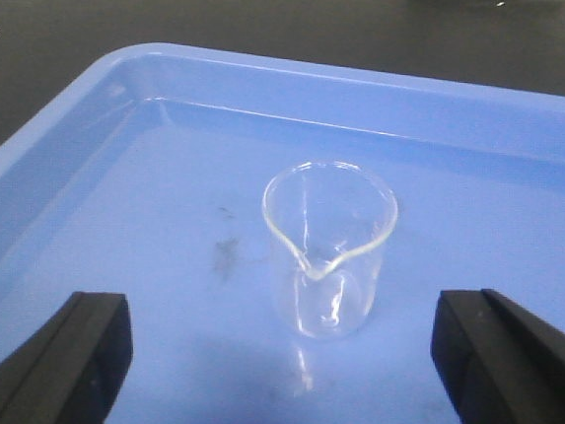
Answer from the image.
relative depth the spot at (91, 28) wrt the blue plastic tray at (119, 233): 16 centimetres
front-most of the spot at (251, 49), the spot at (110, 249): the spot at (110, 249)
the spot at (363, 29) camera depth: 41 centimetres
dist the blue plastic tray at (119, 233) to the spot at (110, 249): 1 centimetre
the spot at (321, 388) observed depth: 20 centimetres
